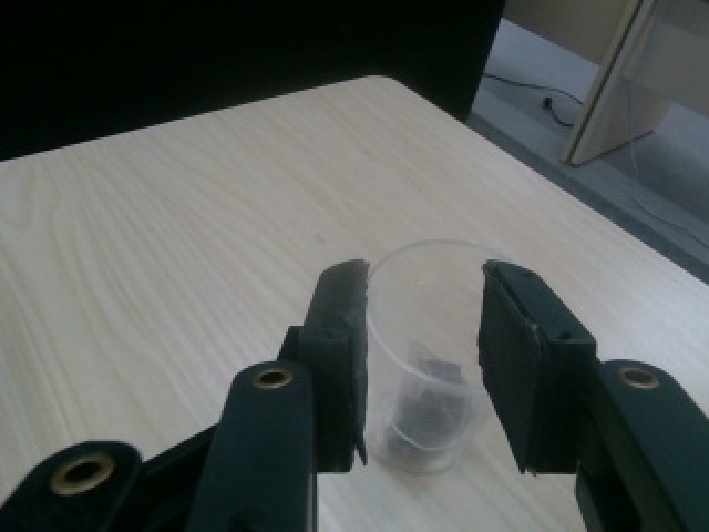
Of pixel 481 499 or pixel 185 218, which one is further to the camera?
pixel 185 218

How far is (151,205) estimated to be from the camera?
338 mm

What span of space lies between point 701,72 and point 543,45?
1.098 m

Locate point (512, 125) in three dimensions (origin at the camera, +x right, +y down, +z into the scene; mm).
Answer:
(567, -503, 1689)

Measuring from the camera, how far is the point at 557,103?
1.790 m

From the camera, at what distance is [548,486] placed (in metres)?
0.222

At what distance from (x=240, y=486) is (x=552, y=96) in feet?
6.728

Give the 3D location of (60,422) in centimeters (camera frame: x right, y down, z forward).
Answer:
(-13.6, 7.3, 22.9)

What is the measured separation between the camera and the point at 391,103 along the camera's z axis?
468 mm

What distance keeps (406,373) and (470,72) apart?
119.5cm

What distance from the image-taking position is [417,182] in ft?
1.249

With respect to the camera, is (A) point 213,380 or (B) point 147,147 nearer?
(A) point 213,380

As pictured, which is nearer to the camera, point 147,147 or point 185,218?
point 185,218

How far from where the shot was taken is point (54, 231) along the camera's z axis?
0.314 m

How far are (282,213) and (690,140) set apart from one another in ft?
6.415

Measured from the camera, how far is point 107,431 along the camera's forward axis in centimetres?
22.8

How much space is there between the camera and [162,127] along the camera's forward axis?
40.5 cm

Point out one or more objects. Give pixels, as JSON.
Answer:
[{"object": "cup", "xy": [433, 333]}]
